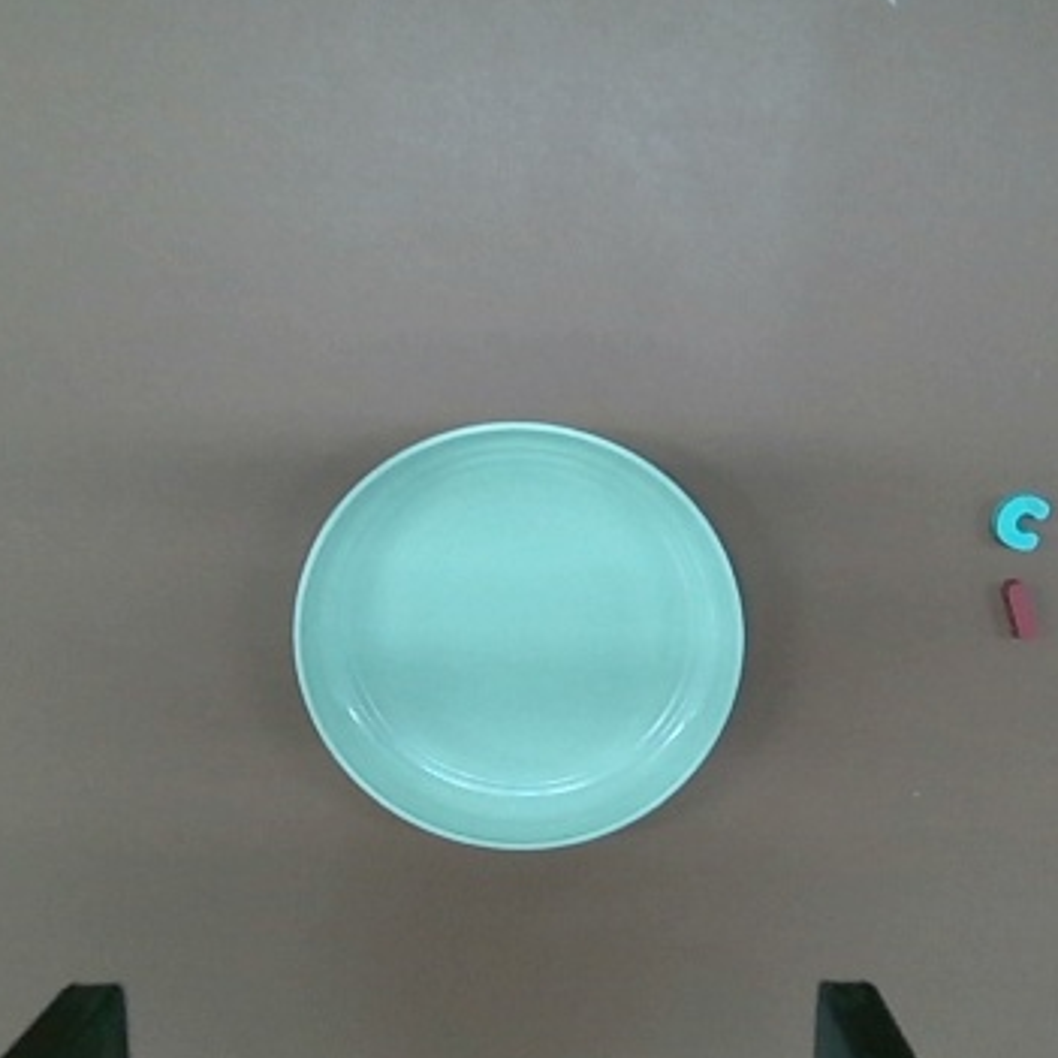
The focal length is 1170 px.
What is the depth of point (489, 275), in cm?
50.0
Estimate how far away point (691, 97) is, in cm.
48.1
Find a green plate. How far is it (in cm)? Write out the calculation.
Pixel: (516, 628)
Edges: (296, 637), (743, 637)
Size in pixels = 743 − 296 = 447 px
Physical size ≈ 19.7 cm
Distance from the camera = focal length × physical size ÷ size in pixels = 1170 × 19.7 ÷ 447 = 51.6 cm
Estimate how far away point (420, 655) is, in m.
0.54
